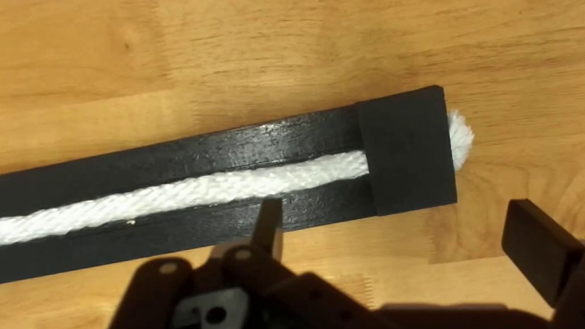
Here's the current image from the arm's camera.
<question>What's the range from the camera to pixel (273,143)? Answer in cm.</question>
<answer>Approximately 24.5 centimeters.</answer>
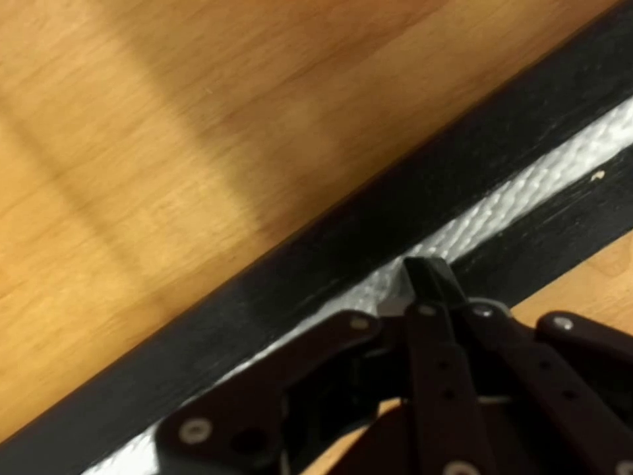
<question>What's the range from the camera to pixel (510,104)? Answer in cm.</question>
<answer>Approximately 15.6 centimeters.</answer>
